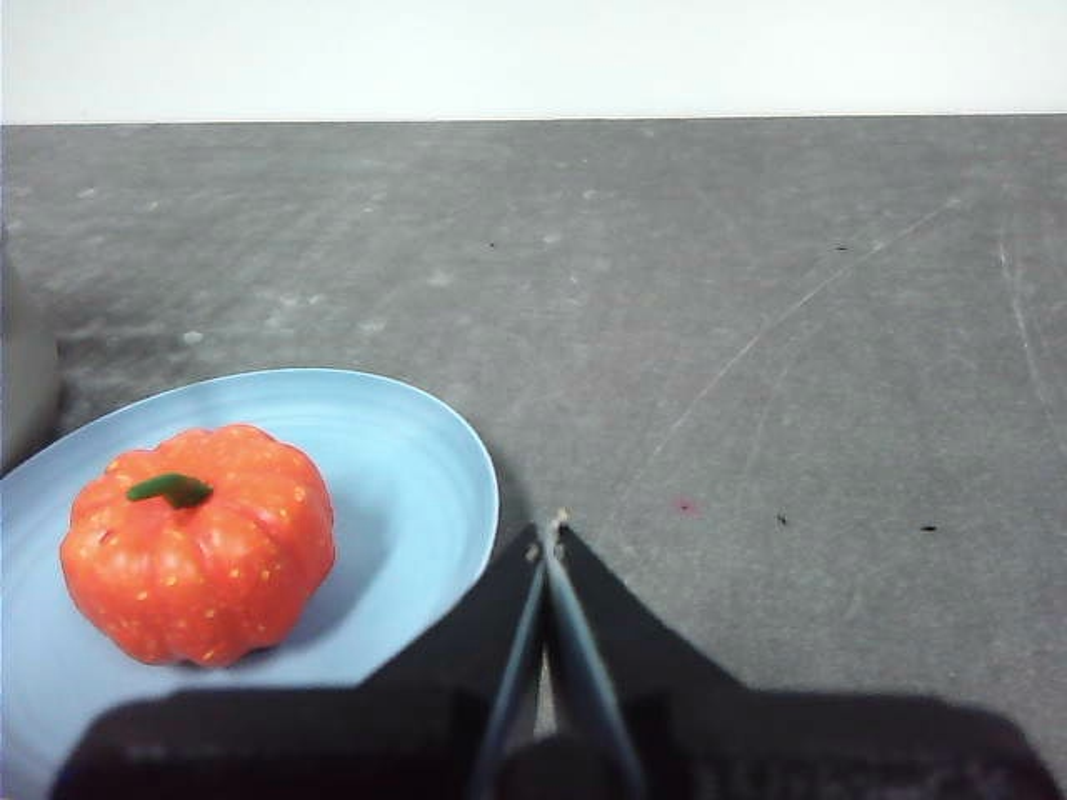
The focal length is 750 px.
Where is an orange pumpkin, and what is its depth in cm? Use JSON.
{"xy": [197, 545], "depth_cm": 22.2}
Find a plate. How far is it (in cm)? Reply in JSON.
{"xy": [405, 467], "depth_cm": 31.9}
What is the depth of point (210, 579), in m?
0.220
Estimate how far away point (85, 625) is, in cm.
26.2
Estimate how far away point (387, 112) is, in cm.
75.8
